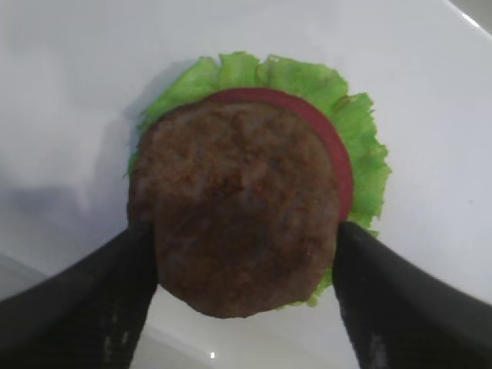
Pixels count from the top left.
How much further along its pointing direction must the tool tip go to reach the level of the hamburger near (x=247, y=199)? Reply in plain English. The forward offset of the hamburger near (x=247, y=199) from the gripper's fingertips along the approach axis is 32 mm.
What two moves in the plane normal to the approach direction would put the TCP in line with the hamburger near (x=247, y=199)? Reply in plain English. To aim the arm at the hamburger near (x=247, y=199), jog it 0 mm to the right and 3 mm up.
